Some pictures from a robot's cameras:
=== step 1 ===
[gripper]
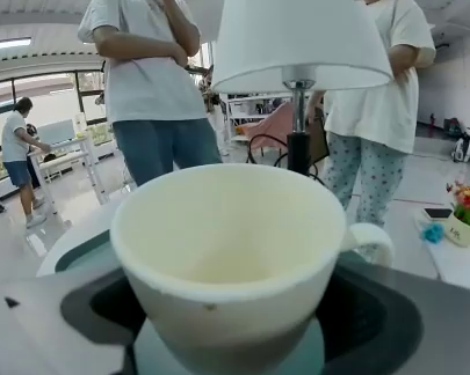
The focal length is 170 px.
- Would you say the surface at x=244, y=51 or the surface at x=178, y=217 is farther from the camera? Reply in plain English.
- Measured from the camera, the farther of the surface at x=244, y=51 and the surface at x=178, y=217 is the surface at x=244, y=51.
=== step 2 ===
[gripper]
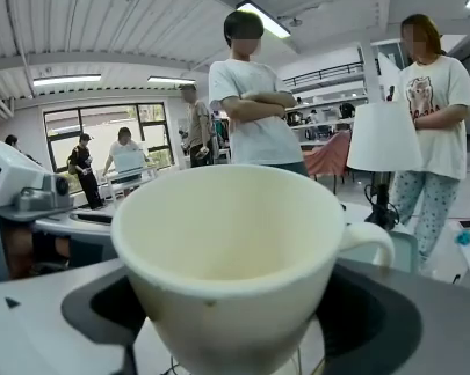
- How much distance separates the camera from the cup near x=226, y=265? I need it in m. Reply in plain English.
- The z-distance from the camera to the cup near x=226, y=265 is 0.125 m.
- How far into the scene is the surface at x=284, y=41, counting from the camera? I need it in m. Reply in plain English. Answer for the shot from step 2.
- The surface at x=284, y=41 appears at a camera distance of 2.540 m.
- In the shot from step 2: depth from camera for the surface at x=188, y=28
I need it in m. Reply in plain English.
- The camera depth at the surface at x=188, y=28 is 2.035 m.
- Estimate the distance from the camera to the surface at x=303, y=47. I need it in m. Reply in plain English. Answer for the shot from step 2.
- The depth of the surface at x=303, y=47 is 3.054 m.
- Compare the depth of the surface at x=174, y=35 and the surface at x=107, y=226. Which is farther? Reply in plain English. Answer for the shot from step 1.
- Between the surface at x=174, y=35 and the surface at x=107, y=226, the object deeper in the scene is the surface at x=174, y=35.
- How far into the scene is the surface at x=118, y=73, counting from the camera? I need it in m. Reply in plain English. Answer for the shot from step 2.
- The surface at x=118, y=73 is at a depth of 2.832 m.
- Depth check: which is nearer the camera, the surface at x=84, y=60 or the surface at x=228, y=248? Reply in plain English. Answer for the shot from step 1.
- Comparing how far the surface at x=84, y=60 and the surface at x=228, y=248 are from the camera, the nearer is the surface at x=228, y=248.
